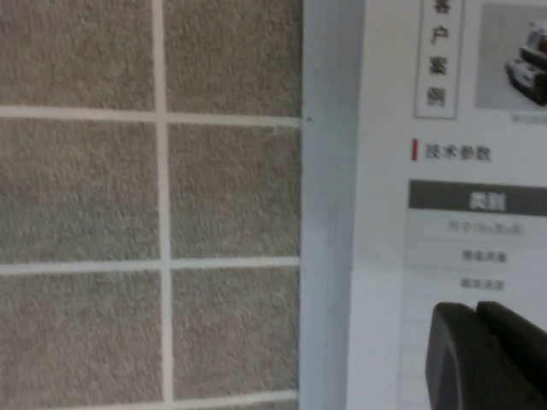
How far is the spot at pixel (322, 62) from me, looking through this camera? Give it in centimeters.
17.0 cm
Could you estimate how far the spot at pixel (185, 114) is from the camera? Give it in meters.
0.163 m
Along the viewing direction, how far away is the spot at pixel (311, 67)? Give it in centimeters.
17.0 cm
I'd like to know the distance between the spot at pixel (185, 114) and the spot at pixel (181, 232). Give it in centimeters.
3.7 cm
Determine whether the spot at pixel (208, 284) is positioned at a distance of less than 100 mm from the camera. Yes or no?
no
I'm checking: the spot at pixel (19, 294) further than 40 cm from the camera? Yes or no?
no
